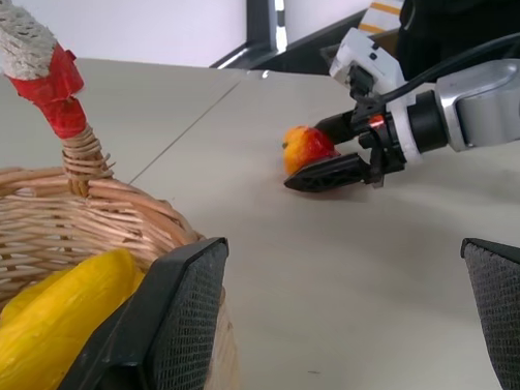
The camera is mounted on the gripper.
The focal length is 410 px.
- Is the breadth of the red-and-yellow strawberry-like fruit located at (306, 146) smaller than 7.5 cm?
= yes
